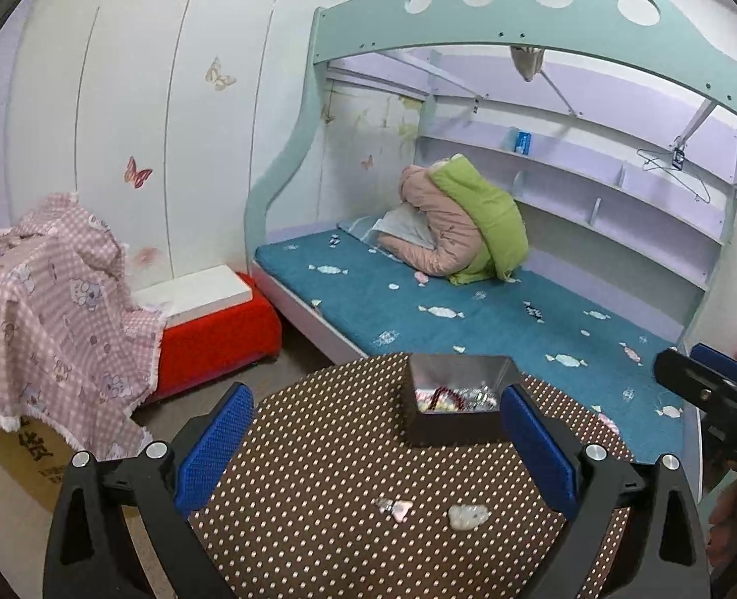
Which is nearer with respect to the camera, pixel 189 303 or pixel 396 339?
pixel 396 339

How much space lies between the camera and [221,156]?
1112 millimetres

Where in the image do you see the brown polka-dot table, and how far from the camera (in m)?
(326, 479), 0.279 m

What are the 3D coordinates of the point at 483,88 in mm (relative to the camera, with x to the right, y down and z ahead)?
(670, -1255, 1428)

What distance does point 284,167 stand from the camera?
133.7 cm

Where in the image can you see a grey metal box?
[457,403]

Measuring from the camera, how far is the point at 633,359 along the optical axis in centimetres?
92.5

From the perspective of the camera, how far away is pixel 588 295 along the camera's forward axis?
4.481 ft

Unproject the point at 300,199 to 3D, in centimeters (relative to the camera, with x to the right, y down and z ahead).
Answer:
(-34.6, -50.8, 149.5)

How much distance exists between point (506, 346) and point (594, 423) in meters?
0.645

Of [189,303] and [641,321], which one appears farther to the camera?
[641,321]

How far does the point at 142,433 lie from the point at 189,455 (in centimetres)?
81.8

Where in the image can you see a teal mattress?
(503,317)

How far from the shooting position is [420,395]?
390mm

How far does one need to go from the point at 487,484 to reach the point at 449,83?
6.744 feet

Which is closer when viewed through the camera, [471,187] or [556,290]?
[471,187]

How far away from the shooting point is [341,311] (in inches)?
41.98

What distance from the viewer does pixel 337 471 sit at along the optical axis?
28.8 centimetres

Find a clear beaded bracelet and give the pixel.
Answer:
(470, 516)

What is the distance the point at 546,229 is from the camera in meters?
1.457

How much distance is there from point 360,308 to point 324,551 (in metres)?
0.907
